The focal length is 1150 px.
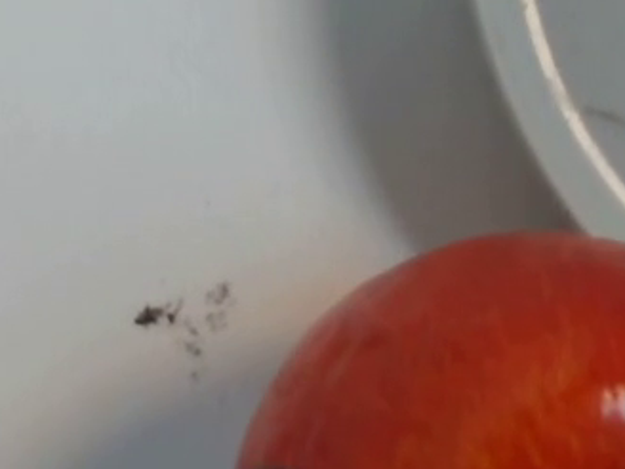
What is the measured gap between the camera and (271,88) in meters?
0.20

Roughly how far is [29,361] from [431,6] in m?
0.09

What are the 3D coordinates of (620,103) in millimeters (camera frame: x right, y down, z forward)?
(51, -21, 199)

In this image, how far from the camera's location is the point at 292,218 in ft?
0.67

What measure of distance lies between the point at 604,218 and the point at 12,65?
10.5 cm

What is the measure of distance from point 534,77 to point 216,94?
0.05 m

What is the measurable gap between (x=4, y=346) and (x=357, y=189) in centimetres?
6.8

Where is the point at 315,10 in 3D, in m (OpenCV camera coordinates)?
(0.000, -0.039, 0.203)

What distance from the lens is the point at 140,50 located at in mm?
205

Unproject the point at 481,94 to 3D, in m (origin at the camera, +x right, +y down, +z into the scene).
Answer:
(0.029, -0.024, 0.204)

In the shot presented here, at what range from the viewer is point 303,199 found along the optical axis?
202 millimetres

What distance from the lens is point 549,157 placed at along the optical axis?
0.648ft

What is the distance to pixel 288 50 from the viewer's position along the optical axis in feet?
0.67

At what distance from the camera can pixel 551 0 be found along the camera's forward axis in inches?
7.85

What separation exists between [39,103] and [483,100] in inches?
3.05

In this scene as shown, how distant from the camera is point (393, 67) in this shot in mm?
203

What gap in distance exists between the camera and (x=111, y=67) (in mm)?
205

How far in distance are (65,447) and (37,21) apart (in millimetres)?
76
